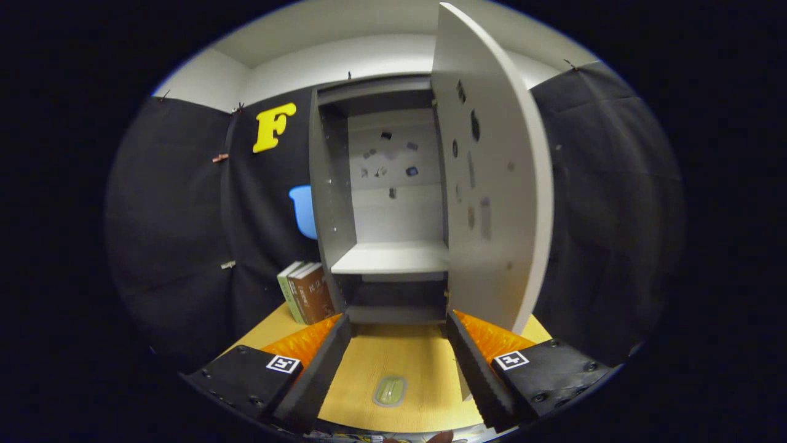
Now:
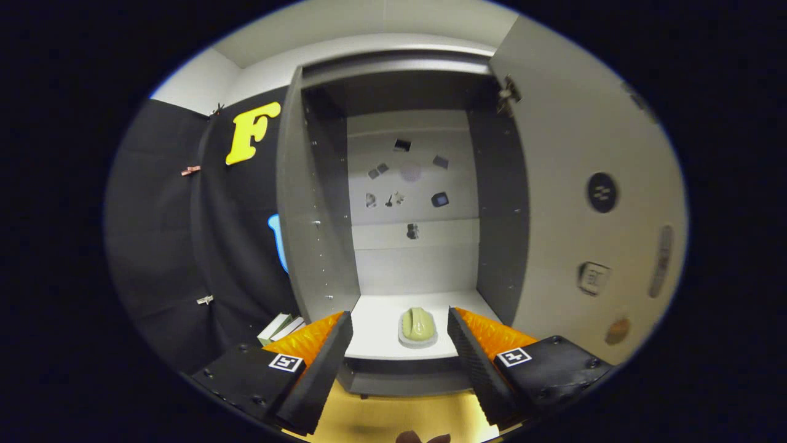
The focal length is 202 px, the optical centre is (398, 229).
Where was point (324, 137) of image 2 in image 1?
[332, 132]
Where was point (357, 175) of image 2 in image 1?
[355, 156]
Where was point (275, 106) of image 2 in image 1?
[291, 106]
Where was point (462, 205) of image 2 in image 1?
[427, 175]
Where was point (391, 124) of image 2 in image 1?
[378, 121]
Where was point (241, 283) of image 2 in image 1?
[262, 245]
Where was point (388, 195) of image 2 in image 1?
[376, 169]
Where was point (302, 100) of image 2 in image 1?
[319, 112]
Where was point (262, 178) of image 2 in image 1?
[282, 161]
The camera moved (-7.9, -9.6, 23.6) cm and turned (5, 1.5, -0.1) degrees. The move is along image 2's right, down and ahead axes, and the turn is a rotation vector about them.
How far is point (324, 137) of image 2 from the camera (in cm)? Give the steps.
Same point in image 1: (332, 132)
Lens distortion: too large to triangulate
Depth ≈ 37.1 cm
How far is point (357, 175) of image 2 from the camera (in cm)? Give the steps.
Same point in image 1: (355, 156)
Lens distortion: too large to triangulate
Depth ≈ 53.5 cm
